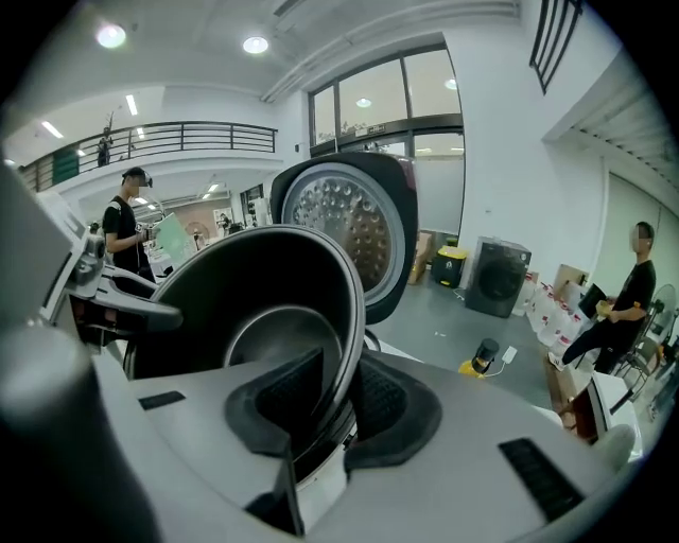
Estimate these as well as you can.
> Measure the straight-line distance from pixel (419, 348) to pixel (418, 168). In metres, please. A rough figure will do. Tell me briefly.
That's roughly 2.8 m.
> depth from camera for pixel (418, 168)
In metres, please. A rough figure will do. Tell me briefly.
Estimated at 2.4 m.
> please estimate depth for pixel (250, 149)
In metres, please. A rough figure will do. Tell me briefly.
I'd say 3.3 m.
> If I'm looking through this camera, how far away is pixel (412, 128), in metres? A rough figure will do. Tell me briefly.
Close to 2.1 m.
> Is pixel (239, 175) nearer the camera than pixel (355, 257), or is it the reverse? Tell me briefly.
Pixel (355, 257), I think.
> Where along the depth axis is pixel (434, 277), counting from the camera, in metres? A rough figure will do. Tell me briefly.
Estimated at 2.3 m.
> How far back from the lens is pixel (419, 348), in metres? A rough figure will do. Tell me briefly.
It's 1.3 m away.
